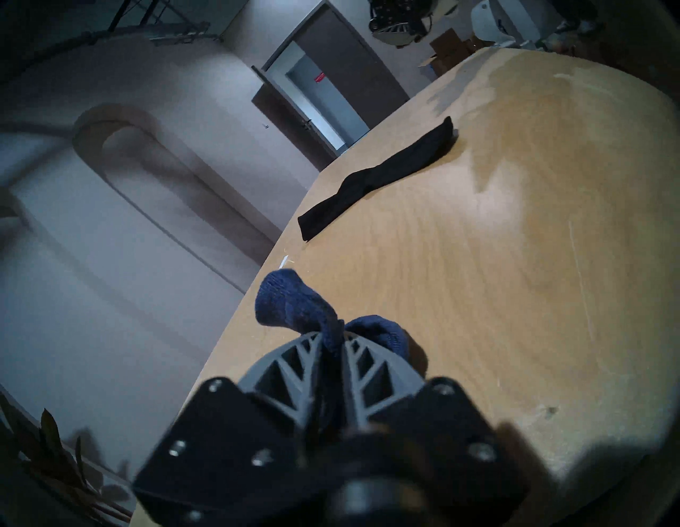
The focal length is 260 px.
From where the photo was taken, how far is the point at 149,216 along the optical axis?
1.730 metres

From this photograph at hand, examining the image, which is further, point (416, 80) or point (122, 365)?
point (416, 80)

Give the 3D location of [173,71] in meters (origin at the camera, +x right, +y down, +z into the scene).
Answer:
(-1.627, -1.912, 2.207)

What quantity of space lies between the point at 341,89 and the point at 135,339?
395.4 cm

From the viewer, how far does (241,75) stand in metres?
3.463

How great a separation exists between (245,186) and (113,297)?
4.637 ft

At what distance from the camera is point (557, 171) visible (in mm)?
144

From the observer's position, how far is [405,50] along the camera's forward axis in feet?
10.323

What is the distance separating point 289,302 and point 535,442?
4.64 inches

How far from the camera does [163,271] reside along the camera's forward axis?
57.79 inches

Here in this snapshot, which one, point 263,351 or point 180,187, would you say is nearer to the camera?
point 263,351

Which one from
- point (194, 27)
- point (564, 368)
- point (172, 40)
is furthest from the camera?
point (194, 27)

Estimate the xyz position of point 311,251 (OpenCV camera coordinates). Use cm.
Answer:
(-3.4, -1.5, 37.6)

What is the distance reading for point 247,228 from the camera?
237.5 centimetres

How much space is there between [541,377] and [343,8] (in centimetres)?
445.4

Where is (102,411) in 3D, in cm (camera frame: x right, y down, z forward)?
(-119.7, 77.7, 105.3)

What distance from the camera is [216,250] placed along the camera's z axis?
203.4cm

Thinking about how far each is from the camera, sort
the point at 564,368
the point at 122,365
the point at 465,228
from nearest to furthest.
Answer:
the point at 564,368 < the point at 465,228 < the point at 122,365

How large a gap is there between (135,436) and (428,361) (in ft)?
5.656

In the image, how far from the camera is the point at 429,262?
0.586 feet

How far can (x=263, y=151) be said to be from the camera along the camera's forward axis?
8.972 ft

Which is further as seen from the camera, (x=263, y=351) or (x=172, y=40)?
(x=172, y=40)

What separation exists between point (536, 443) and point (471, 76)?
581 millimetres
